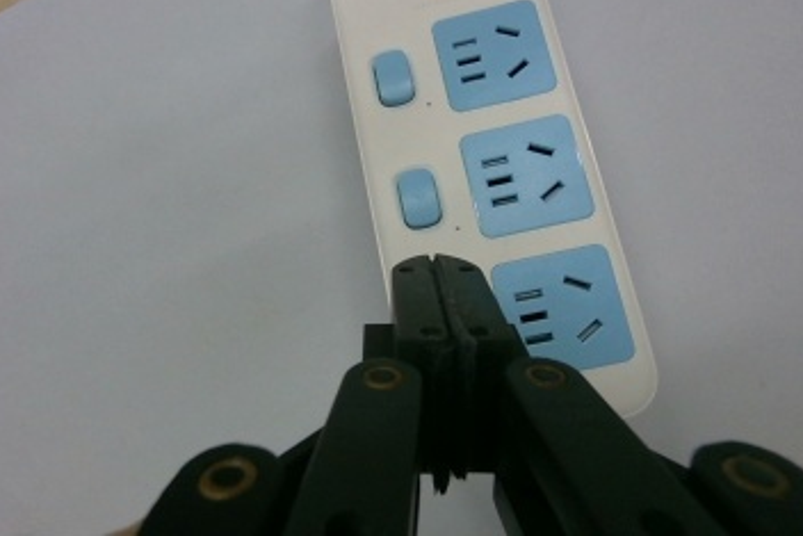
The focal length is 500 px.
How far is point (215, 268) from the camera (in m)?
0.189
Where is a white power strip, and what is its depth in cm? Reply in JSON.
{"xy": [487, 197], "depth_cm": 15.0}
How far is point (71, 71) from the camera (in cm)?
21.5
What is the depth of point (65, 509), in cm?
17.7
